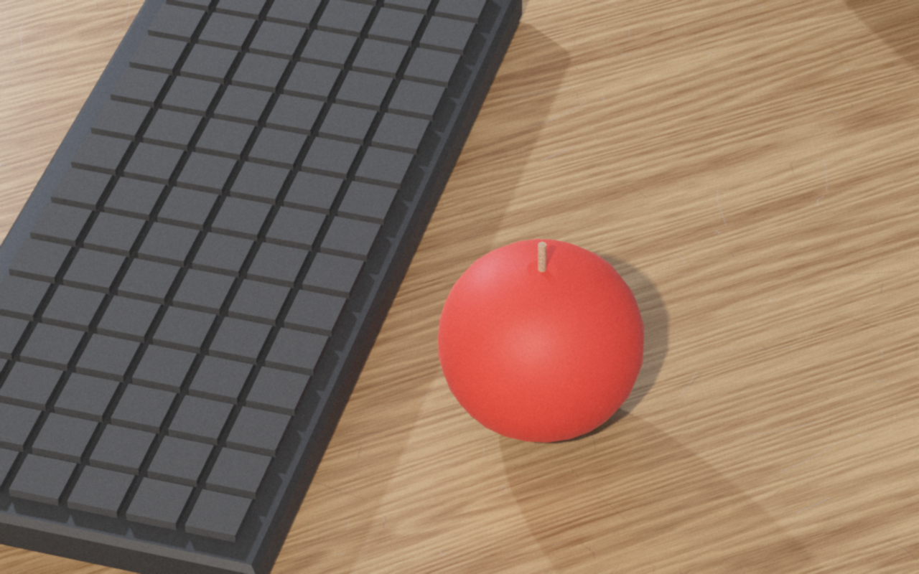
Operator: Please tell me the depth of the keyboard at <221, 267> as seen from the camera. Measure in cm. A rough figure will do.
Robot: Roughly 113cm from the viewpoint.
Operator: please estimate depth for the point at <58, 163>
Measure in cm. A rough figure will do.
Robot: Estimated at 118cm.
Operator: Which is closer to where the photo was taken from, the point at <180, 524> or the point at <322, 27>?
Robot: It's the point at <180, 524>.
Operator: is the camera less than 300cm away from the point at <34, 59>
Robot: Yes.
Operator: Looking at this photo, what's the depth of the point at <661, 175> in cm? A rough figure will do.
Robot: That's 119cm.
Operator: Check whether the distance from the camera to the point at <456, 306> is below 50cm.
Robot: No.
Operator: depth from camera for the point at <53, 466>
Measure in cm. A rough figure will do.
Robot: It's about 106cm away.
